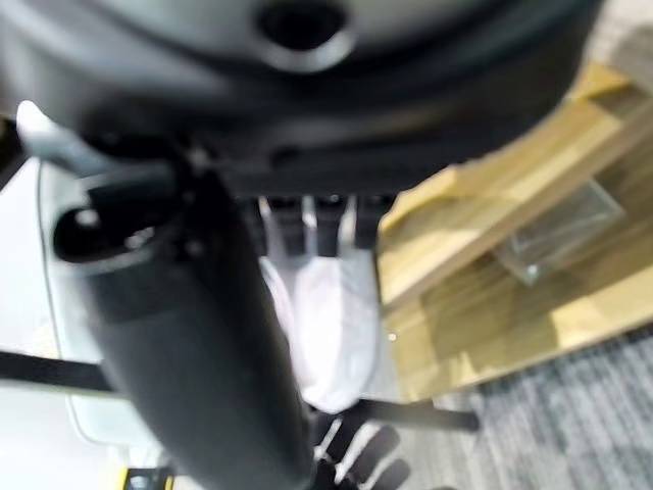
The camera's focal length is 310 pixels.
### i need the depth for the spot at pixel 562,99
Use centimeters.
4.9

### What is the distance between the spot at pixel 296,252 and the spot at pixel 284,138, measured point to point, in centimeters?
10.9

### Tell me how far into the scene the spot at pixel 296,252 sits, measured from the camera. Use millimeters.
157

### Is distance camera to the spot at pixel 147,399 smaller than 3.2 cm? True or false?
false

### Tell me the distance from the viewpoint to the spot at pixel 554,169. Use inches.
5.5

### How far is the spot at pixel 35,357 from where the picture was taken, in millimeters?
250

